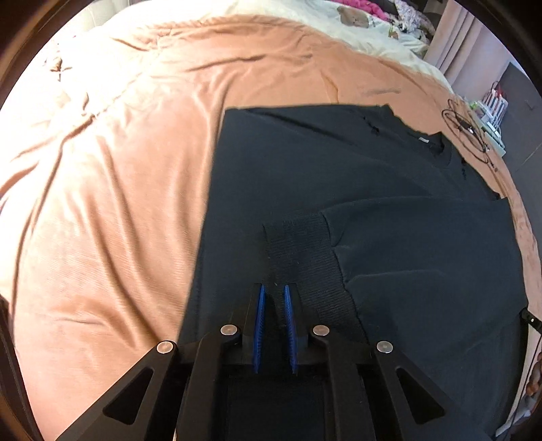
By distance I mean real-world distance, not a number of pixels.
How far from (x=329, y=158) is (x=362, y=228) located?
8.2cm

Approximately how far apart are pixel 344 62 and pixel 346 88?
159 mm

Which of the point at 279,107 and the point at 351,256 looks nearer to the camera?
the point at 351,256

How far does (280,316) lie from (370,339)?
0.065 m

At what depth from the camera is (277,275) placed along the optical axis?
0.130m

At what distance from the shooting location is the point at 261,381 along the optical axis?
0.096 meters

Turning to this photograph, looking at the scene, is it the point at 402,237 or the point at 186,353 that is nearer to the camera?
the point at 186,353

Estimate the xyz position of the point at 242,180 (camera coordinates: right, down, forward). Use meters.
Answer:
(-0.025, -0.045, 0.170)

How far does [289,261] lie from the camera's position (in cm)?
13.6

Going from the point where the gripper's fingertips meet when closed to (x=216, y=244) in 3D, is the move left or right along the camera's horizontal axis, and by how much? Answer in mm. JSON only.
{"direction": "left", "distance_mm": 38}

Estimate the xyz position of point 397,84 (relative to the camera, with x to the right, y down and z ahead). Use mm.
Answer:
(311, -373, 346)

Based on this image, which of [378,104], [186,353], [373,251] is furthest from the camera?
[378,104]

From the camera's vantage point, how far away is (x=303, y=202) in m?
0.164

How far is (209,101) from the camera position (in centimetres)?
23.1

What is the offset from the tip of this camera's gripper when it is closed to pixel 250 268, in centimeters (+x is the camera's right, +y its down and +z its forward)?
(-1.4, -1.3, 0.2)

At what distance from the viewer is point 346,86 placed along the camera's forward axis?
290mm

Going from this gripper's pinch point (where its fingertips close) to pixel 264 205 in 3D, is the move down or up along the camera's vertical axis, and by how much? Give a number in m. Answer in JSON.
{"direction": "up", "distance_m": 0.057}

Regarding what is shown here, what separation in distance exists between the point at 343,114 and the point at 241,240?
0.744ft

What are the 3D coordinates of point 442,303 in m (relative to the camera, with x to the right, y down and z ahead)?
(0.151, 0.061, 0.131)

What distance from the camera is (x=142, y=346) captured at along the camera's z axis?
0.112 m

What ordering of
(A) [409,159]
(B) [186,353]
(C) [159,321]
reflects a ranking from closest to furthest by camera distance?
(B) [186,353]
(C) [159,321]
(A) [409,159]

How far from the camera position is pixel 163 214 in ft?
0.516

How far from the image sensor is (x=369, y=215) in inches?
6.46

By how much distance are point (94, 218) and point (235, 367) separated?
19.0 cm

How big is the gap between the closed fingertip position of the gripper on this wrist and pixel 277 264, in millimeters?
16

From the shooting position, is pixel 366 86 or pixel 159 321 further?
pixel 366 86

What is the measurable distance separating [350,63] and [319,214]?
0.460 m
